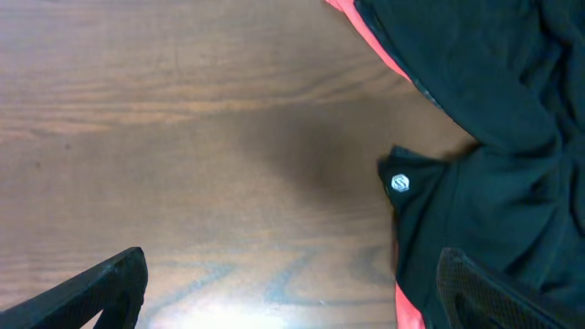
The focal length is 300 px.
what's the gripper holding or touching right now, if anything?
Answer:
nothing visible between the fingers
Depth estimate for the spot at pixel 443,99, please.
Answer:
The camera is separated from the spot at pixel 443,99 by 0.360 meters.
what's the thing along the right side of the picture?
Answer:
a dark piece of clothing or fabric
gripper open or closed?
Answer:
The gripper is open, with its two fingers wide apart.
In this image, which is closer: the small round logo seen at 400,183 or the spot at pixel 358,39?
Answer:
The nearer to the camera, of the small round logo seen at 400,183 and the spot at pixel 358,39, is the small round logo seen at 400,183.
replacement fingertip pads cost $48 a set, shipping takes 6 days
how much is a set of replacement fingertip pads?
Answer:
A set costs $48.
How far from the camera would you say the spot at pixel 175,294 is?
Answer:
The camera's distance to the spot at pixel 175,294 comes out to 0.303 meters.
